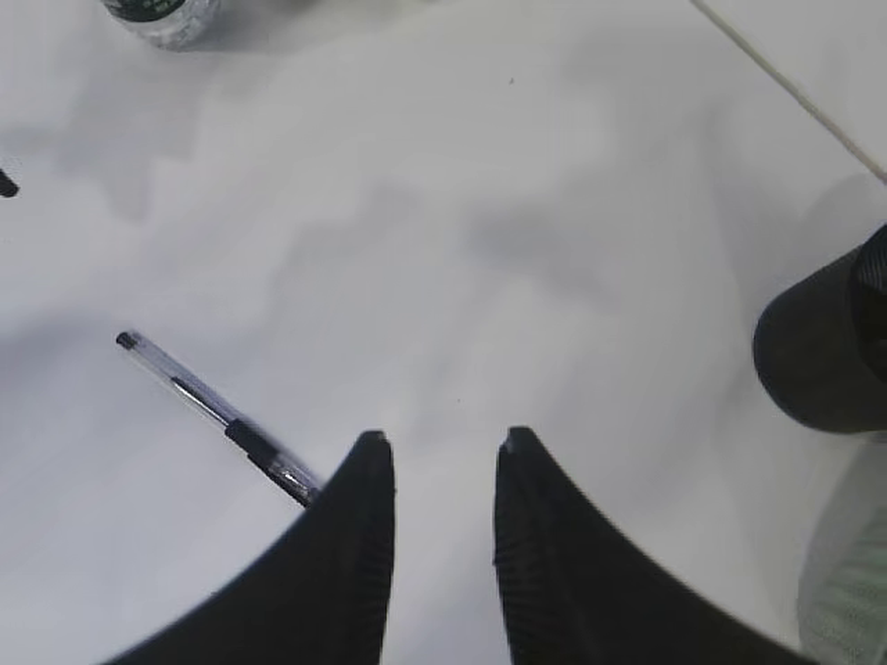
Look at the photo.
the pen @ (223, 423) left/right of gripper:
Left.
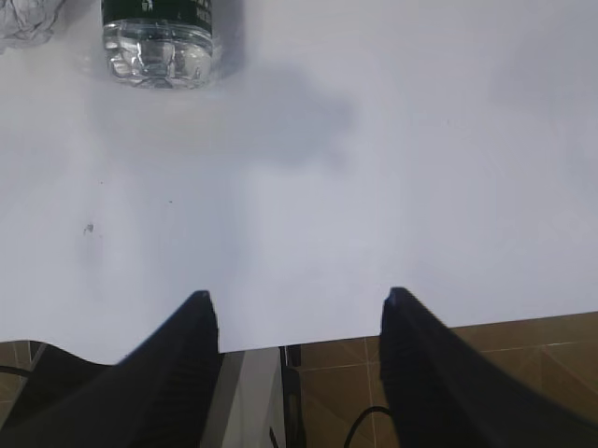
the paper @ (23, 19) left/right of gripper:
Left.
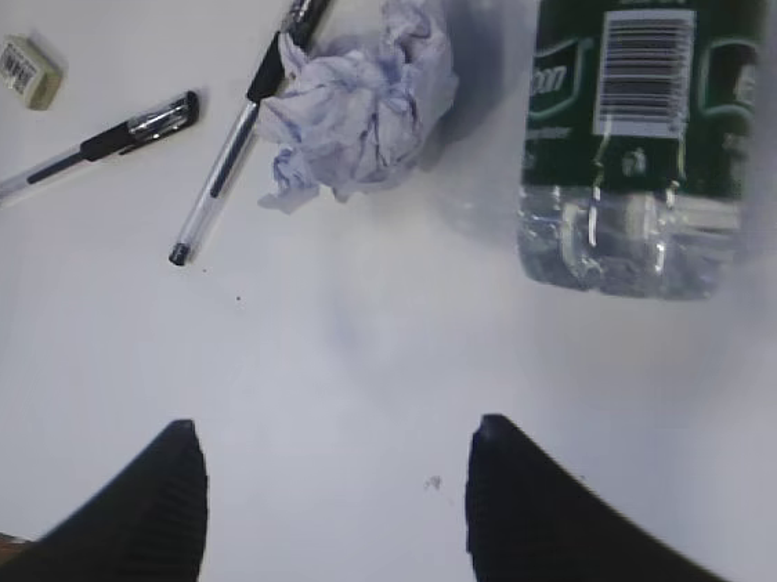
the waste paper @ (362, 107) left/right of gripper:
Right.
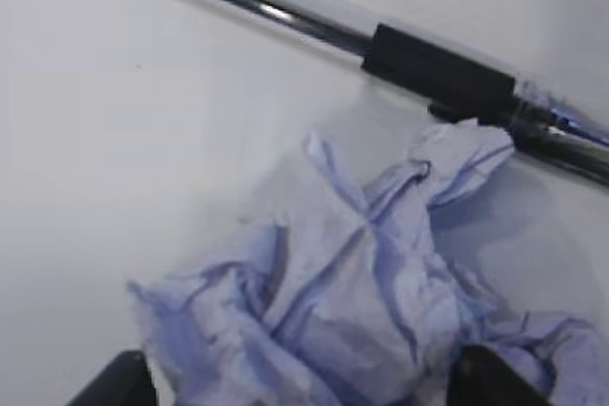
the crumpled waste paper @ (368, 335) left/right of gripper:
Right.
